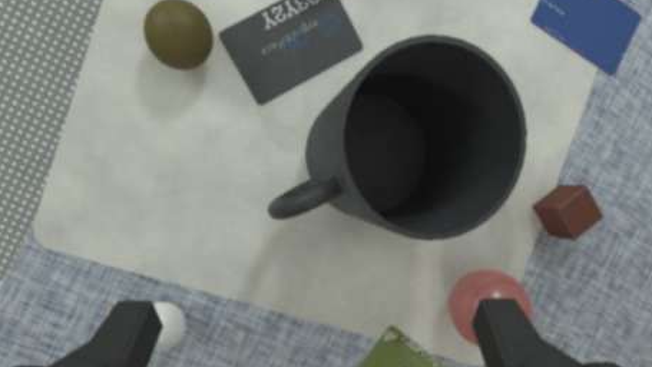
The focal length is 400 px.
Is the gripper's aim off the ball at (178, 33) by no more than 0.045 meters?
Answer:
no
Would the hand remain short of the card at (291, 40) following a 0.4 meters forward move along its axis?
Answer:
no
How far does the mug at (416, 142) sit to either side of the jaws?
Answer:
right 0.067 meters
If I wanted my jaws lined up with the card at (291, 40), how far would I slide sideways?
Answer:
left 0.022 meters
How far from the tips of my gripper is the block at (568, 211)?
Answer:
0.255 meters
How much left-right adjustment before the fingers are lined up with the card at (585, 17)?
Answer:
right 0.203 meters
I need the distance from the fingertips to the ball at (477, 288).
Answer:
0.192 meters
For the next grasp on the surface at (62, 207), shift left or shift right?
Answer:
left
